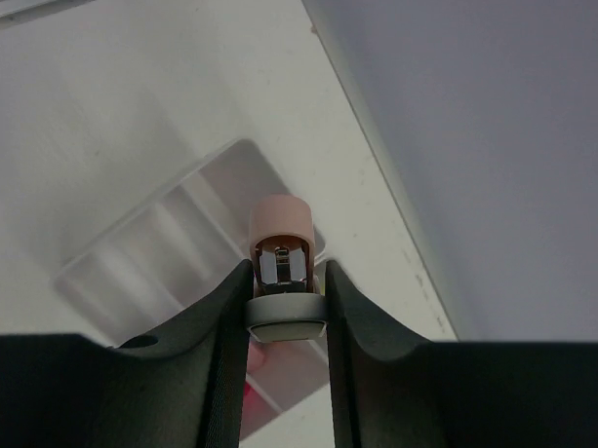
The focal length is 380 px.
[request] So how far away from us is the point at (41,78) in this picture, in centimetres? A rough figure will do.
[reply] Depth: 29 centimetres.
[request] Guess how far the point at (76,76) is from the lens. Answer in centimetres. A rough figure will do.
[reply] Estimated at 31 centimetres.
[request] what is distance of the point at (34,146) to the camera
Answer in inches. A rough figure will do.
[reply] I'd estimate 12 inches.
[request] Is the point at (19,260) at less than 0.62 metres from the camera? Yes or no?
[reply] Yes
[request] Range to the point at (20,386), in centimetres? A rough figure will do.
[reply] Close to 4 centimetres.
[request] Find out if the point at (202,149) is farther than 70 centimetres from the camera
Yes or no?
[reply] No
